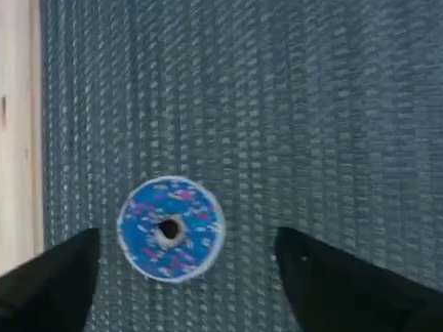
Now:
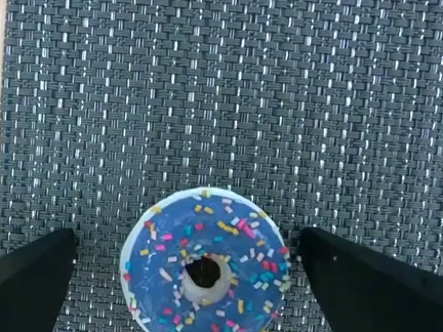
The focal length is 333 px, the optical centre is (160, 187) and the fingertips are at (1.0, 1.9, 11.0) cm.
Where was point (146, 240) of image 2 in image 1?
[129, 208]
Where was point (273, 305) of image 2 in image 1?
[210, 241]
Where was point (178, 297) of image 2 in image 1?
[152, 242]
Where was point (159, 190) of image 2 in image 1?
[140, 182]
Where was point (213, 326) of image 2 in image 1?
[174, 257]
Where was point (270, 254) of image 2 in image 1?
[204, 209]
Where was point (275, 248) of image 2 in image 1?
[207, 205]
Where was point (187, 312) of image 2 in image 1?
[158, 251]
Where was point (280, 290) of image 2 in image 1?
[212, 231]
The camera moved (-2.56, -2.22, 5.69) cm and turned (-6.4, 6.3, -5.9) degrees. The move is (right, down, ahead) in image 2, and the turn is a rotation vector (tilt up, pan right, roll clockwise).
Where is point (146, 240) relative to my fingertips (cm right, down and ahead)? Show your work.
Match in image 1: (129, 208)
Lens distortion: small
Without the rotation = (129, 208) rotated by (6.4, -6.3, 5.9) degrees = (91, 166)
Parallax in y = 166 - 240 = -74 px
Pixels from centre = 166 - 187 = -21 px
Depth = (focal length * move down - pixels from centre * move ahead) / parallax = (333 * (-2.22) - (-21) * 5.69) / (-74) = (-739.26 - (-119.49)) / (-74) = -619.77 / (-74) = 8.4 cm
Right of the camera = (x - centre x) * depth / focal length = (146 - 160) * 8.4 / 333 = -0.4 cm
Down from the camera = (y - centre y) * depth / focal length = (240 - 187) * 8.4 / 333 = 1.3 cm
From the fingertips = (right, down, depth) - fingertips = (-0.4, 1.3, 8.4) - (1.0, 1.9, 11.0) = (-1.4, -0.6, -2.6) cm
Would closing now pinch that exact spot? maybe
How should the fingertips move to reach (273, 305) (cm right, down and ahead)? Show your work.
Match in image 1: (210, 241)
Lens distortion: small
Without the rotation = (210, 241) rotated by (6.4, -6.3, 5.9) degrees = (169, 206)
Parallax in x = 169 - 273 = -104 px
Pixels from centre = 169 - 160 = 9 px
Depth = (focal length * move right - pixels from centre * move ahead) / parallax = (333 * (-2.56) - 9 * 5.69) / (-104) = (-852.48 - 51.21) / (-104) = -903.69 / (-104) = 8.7 cm
Right of the camera = (x - centre x) * depth / focal length = (273 - 160) * 8.7 / 333 = 3.0 cm
Down from the camera = (y - centre y) * depth / focal length = (305 - 187) * 8.7 / 333 = 3.1 cm
From the fingertips = (right, down, depth) - fingertips = (3.0, 3.1, 8.7) - (1.0, 1.9, 11.0) = (2.0, 1.2, -2.3) cm
Would closing now pinch that exact spot? maybe
